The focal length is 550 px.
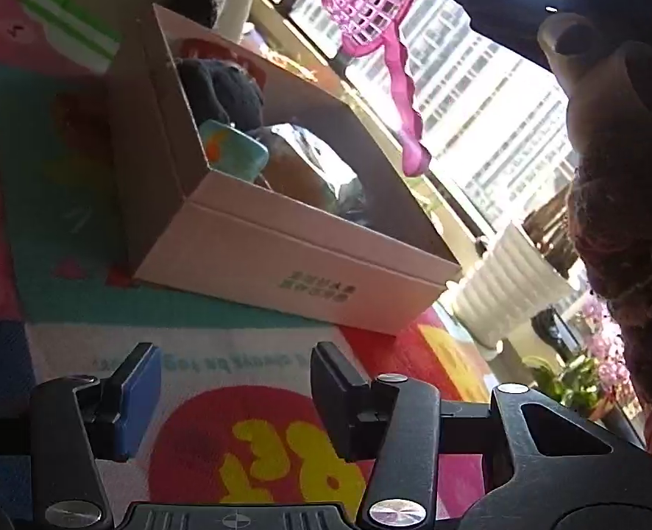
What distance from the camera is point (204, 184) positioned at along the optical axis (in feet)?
0.720

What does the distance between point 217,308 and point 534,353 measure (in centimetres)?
187.6

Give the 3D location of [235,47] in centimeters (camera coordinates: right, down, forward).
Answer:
(-6.3, -15.9, 37.8)

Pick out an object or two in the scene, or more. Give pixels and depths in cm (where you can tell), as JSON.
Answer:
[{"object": "long handle", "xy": [406, 104]}, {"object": "cardboard box", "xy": [292, 251], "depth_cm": 26.8}]

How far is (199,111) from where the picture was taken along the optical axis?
27.8 centimetres

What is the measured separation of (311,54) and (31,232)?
2.800 m

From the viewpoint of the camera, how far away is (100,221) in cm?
25.4

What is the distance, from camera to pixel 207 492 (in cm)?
19.3

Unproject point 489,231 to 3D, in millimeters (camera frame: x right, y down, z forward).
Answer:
(686, -130, 2237)

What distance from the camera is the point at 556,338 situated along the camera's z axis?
6.234 feet

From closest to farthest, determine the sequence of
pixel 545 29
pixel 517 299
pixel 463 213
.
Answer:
1. pixel 545 29
2. pixel 517 299
3. pixel 463 213

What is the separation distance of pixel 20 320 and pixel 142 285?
6.8cm

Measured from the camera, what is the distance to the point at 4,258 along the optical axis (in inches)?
7.78

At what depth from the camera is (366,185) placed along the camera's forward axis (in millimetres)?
423

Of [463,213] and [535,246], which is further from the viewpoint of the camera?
[463,213]

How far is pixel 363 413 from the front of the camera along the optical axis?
0.109 meters

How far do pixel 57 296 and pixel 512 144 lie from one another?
2.397 metres

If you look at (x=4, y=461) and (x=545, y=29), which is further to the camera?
(x=545, y=29)
